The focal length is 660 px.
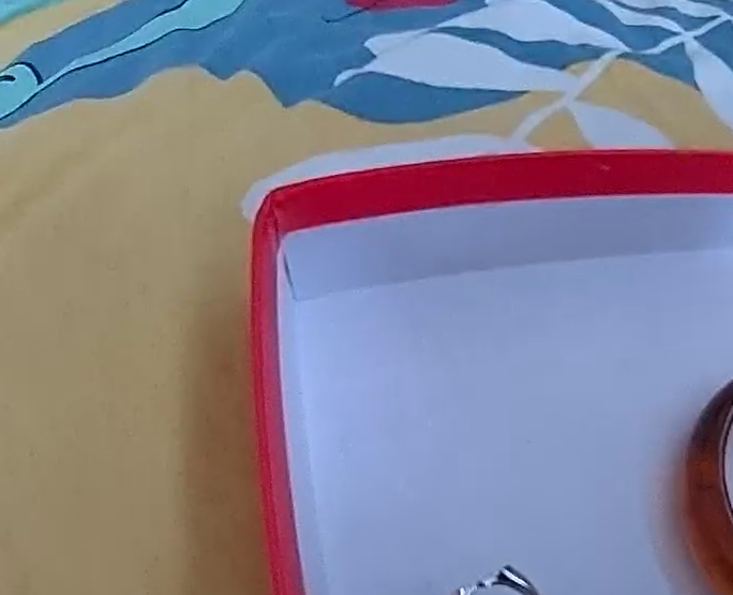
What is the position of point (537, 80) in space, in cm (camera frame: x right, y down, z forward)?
(6.3, -8.9, 24.9)

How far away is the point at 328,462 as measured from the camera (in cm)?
15.2

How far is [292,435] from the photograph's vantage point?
5.55 inches

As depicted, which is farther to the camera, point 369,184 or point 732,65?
point 732,65

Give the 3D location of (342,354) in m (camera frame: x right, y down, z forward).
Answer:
(-0.006, 0.015, 0.171)

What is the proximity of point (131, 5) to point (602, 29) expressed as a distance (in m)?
0.263

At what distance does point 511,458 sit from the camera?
148 millimetres

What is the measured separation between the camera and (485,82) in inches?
9.77

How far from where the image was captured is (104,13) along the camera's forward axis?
1.162 ft

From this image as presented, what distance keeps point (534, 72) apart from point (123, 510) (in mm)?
216

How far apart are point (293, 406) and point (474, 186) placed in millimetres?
71

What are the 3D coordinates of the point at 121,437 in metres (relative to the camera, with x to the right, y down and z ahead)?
(-0.063, 0.032, 0.158)

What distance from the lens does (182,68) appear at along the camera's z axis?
0.916 feet

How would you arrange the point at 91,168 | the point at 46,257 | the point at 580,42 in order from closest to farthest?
1. the point at 46,257
2. the point at 91,168
3. the point at 580,42

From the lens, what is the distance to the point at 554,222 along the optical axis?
17.6 cm

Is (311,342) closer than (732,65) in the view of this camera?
Yes

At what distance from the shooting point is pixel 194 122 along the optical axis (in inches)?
9.61

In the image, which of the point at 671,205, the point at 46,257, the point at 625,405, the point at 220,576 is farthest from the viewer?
the point at 46,257

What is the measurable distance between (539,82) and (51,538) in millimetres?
229

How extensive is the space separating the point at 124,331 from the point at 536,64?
0.187m

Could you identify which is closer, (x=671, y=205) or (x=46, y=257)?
(x=671, y=205)

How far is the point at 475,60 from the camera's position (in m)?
0.257

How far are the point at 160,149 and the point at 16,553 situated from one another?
14.9 cm
